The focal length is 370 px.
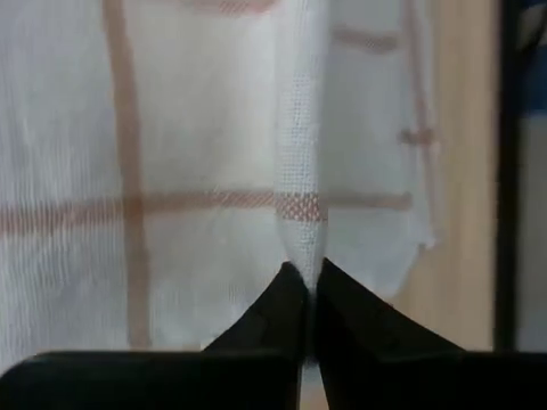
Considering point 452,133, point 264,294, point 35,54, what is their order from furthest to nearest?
point 452,133
point 35,54
point 264,294

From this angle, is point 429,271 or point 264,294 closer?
point 264,294

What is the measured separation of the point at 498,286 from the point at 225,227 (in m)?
0.16

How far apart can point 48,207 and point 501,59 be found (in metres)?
0.21

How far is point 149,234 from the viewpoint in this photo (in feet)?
0.45

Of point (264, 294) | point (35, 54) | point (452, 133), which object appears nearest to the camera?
point (264, 294)

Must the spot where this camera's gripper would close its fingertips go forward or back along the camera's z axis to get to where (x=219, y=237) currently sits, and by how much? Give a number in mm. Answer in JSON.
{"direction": "forward", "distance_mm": 36}

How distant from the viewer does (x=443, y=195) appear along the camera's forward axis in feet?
0.59

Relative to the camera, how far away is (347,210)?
0.530 feet

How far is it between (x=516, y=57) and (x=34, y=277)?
0.748 ft

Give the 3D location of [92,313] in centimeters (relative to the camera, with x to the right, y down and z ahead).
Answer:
(-6.7, 4.0, 13.5)

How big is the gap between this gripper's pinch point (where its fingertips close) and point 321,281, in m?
0.02

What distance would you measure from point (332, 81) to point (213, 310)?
0.342 ft

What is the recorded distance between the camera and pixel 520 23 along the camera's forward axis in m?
0.17

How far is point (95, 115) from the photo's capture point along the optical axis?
0.13 m

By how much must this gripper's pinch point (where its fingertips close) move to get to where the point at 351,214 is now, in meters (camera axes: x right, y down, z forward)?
(0.023, -0.016, 0.053)

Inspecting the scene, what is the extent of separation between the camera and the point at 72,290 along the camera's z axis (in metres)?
0.13

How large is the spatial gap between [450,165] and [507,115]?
4.0 centimetres

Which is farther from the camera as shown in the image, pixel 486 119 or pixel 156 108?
pixel 486 119

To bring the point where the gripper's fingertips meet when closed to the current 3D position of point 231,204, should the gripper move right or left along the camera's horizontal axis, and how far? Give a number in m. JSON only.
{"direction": "left", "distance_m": 0.027}

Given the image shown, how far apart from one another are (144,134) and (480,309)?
19.4 cm

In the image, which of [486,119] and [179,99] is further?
[486,119]

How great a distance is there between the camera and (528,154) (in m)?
0.19

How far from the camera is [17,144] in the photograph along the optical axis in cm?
12.0

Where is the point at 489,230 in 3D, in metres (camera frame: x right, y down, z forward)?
(0.114, 0.014, 0.192)

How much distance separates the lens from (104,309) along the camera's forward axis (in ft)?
0.45

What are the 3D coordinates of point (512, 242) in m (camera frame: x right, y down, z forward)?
(0.130, 0.020, 0.198)
